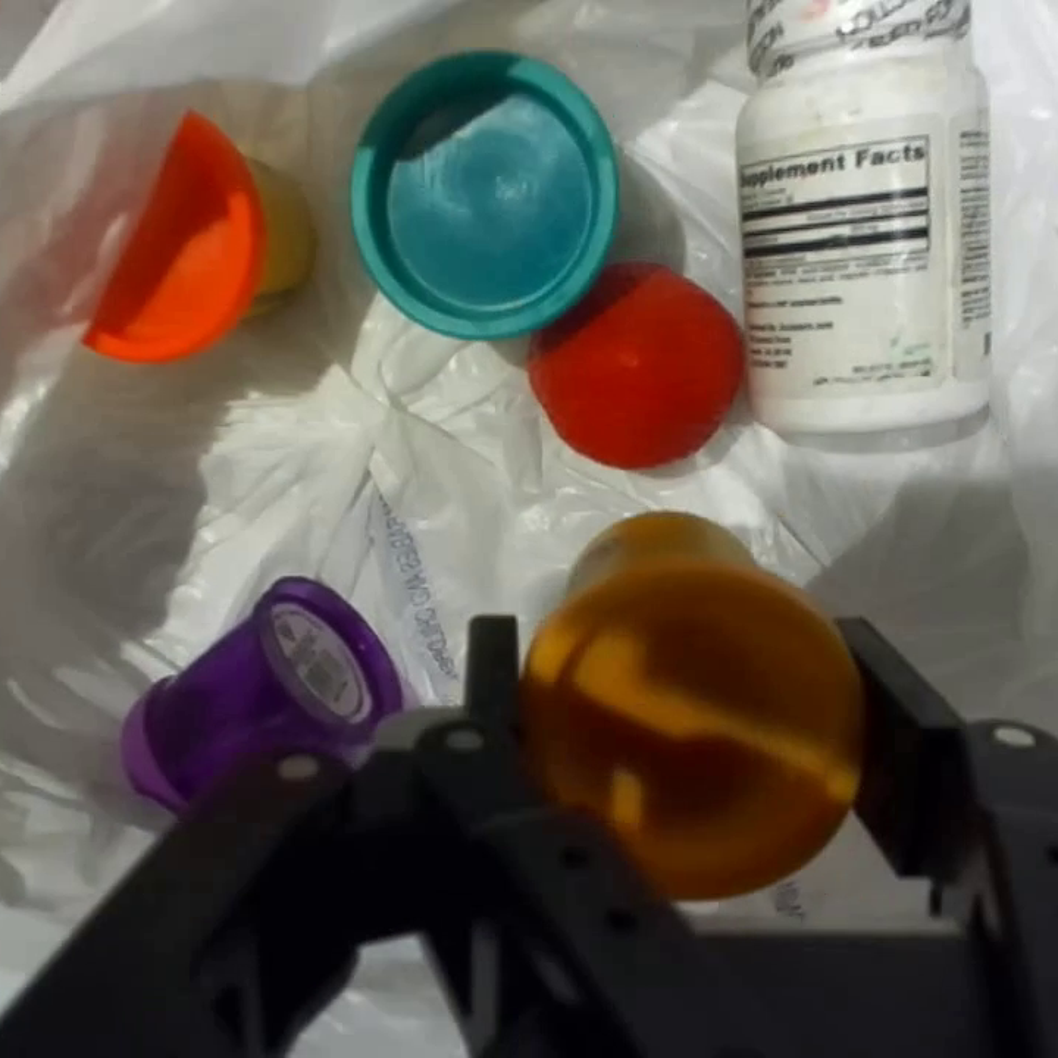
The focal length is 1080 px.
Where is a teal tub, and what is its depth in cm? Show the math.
Location: (485, 190)
Edges: (350, 196), (617, 196)
Apparent span = 617 - 350 = 267 px
Physical span ≈ 5.0 cm
Depth = focal length × physical span / apparent span = 1080 × 5.0 / 267 = 20.2 cm
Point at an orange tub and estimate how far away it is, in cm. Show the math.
Location: (694, 720)
Edges: (566, 596), (833, 834)
Apparent span = √((833 - 566)² + (834 - 596)²) = 358 px
Physical span ≈ 4.8 cm
Depth = focal length × physical span / apparent span = 1080 × 4.8 / 358 = 14.5 cm
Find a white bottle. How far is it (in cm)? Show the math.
Location: (863, 252)
Edges: (740, 217), (990, 215)
Apparent span = √((990 - 740)² + (217 - 215)²) = 250 px
Physical span ≈ 4.5 cm
Depth = focal length × physical span / apparent span = 1080 × 4.5 / 250 = 19.4 cm
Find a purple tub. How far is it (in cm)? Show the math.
Location: (250, 689)
Edges: (157, 804), (369, 624)
Apparent span = √((369 - 157)² + (804 - 624)²) = 278 px
Physical span ≈ 6.8 cm
Depth = focal length × physical span / apparent span = 1080 × 6.8 / 278 = 26.4 cm
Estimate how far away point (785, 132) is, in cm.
19.8
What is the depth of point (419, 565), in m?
0.274
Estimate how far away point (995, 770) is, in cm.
11.8
